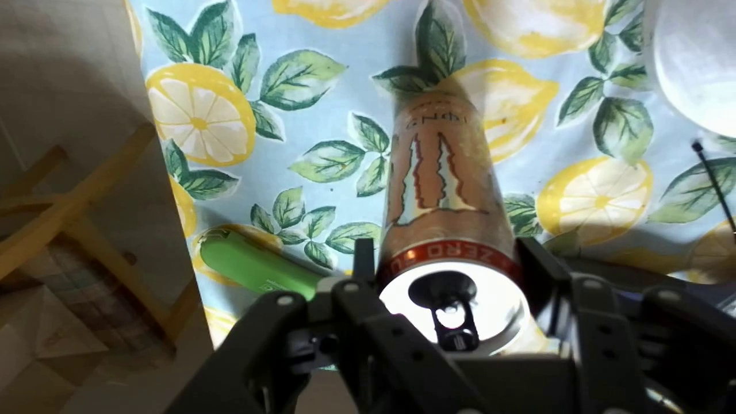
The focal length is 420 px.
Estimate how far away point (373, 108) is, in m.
0.27
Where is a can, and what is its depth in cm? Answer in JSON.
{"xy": [448, 233], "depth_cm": 14.2}
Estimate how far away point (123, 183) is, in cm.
128.2
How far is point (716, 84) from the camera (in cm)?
22.0
